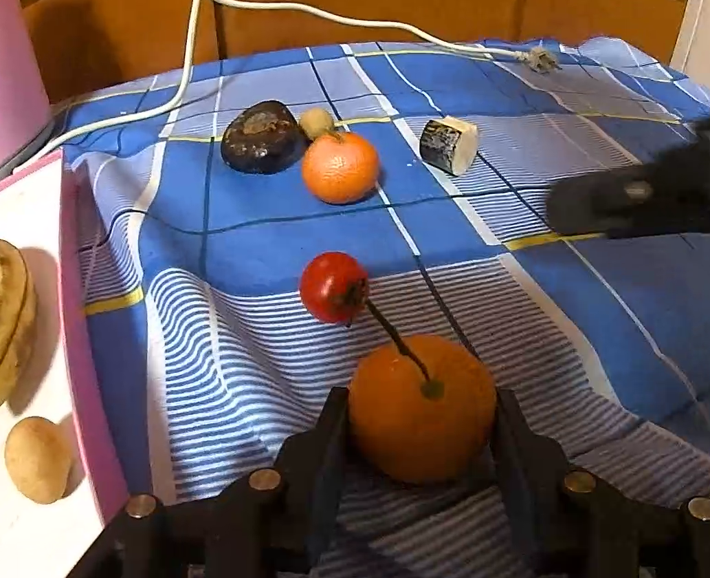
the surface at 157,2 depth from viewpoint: 35.3 cm
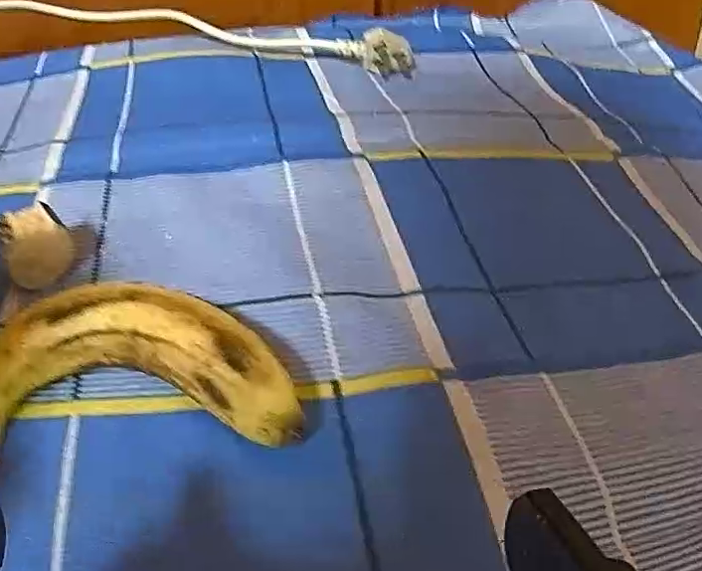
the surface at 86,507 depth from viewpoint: 16.4 cm
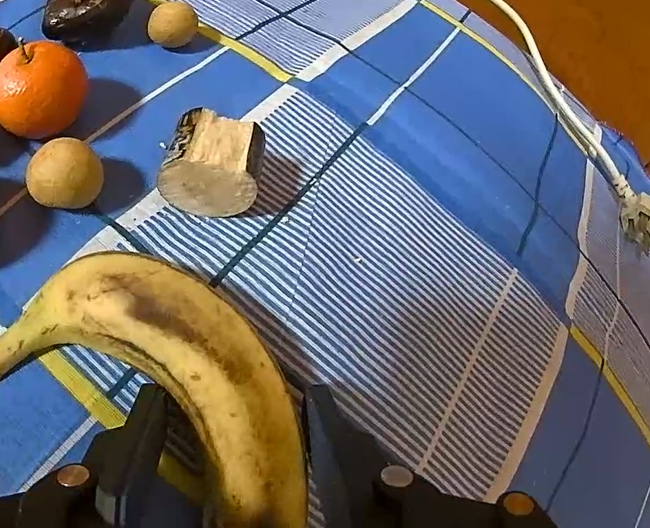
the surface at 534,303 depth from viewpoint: 17.9 cm
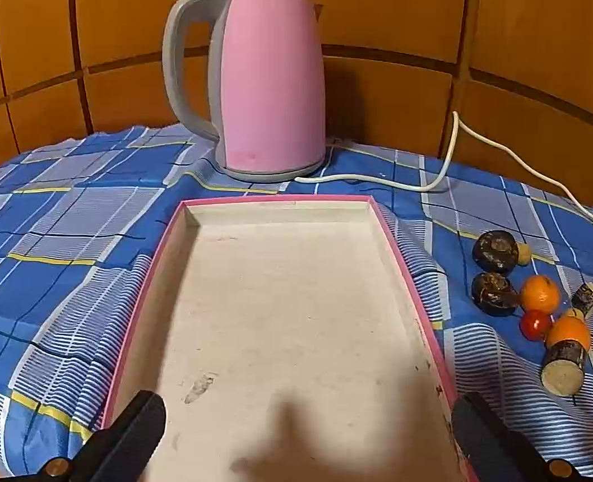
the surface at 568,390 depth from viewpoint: 17.1 cm
